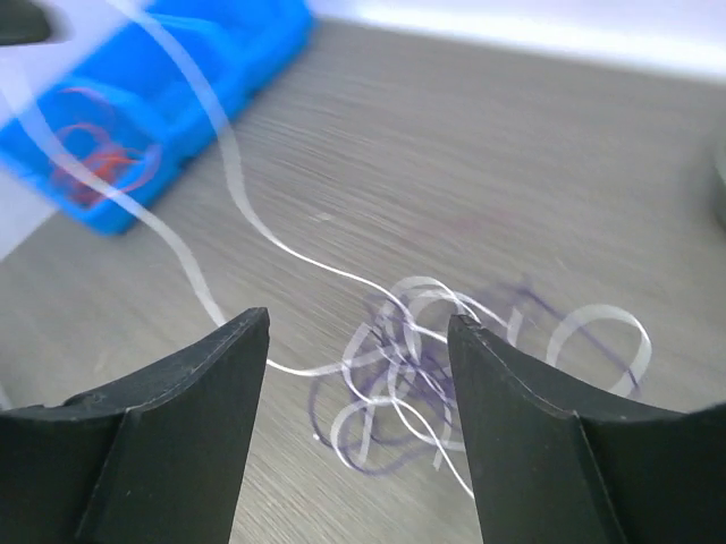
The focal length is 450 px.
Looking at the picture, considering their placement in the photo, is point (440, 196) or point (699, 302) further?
point (440, 196)

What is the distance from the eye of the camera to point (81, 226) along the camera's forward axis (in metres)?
0.632

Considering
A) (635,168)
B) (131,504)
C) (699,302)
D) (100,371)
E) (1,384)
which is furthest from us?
(1,384)

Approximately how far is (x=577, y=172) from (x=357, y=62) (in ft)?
1.201

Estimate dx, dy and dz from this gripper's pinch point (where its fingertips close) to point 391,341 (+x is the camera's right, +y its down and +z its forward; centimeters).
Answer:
(2.7, 4.5, 24.9)

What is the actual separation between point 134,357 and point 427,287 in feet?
1.056

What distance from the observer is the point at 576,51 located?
20.56 inches

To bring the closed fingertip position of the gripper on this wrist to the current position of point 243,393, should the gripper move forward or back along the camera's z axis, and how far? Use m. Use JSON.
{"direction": "back", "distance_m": 0.029}

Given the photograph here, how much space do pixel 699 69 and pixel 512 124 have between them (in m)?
0.191

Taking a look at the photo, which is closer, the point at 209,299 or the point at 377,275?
the point at 377,275

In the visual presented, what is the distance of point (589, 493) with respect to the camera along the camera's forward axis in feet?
0.199

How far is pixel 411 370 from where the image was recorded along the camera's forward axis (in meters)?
0.380

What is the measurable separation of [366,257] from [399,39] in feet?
1.243

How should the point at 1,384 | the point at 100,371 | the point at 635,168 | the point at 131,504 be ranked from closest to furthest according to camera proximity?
1. the point at 131,504
2. the point at 635,168
3. the point at 100,371
4. the point at 1,384

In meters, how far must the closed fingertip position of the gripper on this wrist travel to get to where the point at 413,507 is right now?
0.237

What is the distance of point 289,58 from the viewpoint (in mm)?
689

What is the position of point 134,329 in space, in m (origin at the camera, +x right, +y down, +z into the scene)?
(-0.260, 0.065, 0.497)

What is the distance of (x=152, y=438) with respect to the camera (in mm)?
70

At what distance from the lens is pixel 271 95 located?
0.663 m

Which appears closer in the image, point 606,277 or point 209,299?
point 606,277

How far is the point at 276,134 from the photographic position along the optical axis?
0.609m

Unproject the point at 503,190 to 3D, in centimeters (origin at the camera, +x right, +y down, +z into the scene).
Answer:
(14.0, -8.1, 44.8)

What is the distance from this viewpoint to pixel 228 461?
10.8cm

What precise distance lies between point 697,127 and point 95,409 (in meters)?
0.528

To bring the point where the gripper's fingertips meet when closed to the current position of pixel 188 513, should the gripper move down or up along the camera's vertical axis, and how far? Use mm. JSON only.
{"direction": "down", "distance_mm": 29}

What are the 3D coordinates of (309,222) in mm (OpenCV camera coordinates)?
(-63, -55, 505)

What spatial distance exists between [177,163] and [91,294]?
20.5 centimetres
